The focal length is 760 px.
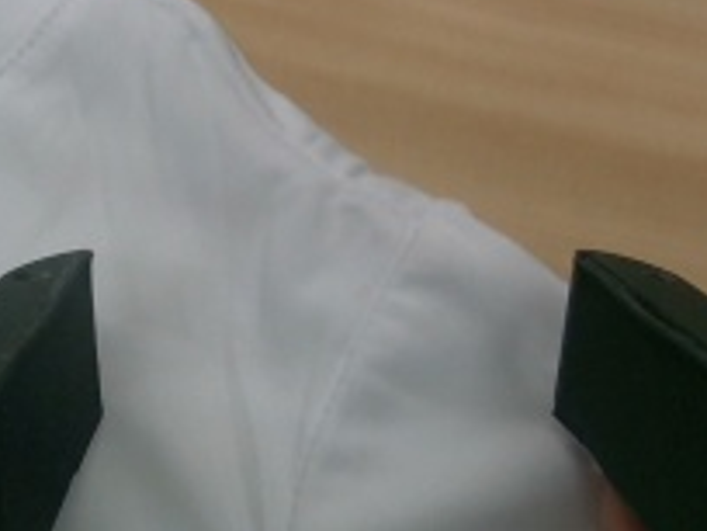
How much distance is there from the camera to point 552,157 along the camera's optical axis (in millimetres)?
143

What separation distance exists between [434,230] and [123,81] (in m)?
0.056

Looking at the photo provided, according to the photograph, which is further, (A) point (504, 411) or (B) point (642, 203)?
(B) point (642, 203)

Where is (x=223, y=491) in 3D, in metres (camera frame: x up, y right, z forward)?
(-0.026, -0.015, 0.087)

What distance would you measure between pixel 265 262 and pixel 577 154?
7.1 cm

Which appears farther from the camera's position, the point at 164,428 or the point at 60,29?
the point at 60,29

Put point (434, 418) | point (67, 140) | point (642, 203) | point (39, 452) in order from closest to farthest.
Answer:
point (39, 452), point (434, 418), point (67, 140), point (642, 203)

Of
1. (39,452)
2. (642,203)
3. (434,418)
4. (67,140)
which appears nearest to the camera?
(39,452)

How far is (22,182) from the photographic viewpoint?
109 millimetres

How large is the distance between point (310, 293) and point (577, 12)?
10.2 cm

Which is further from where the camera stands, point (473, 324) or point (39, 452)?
point (473, 324)

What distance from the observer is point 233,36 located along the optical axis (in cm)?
14.6

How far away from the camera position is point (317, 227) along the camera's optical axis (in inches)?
4.10

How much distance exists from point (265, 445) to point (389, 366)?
0.018 m

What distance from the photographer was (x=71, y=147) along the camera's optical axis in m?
0.114

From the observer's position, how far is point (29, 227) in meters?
0.105

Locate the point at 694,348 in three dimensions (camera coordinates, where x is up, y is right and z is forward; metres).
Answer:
(-0.008, 0.032, 0.074)

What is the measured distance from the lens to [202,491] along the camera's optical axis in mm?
87

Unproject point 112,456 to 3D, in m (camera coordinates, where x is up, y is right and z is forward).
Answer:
(-0.023, -0.029, 0.089)

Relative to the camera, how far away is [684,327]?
77 mm

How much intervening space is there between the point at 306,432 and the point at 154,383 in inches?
0.80

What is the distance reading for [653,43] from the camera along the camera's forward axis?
163 mm
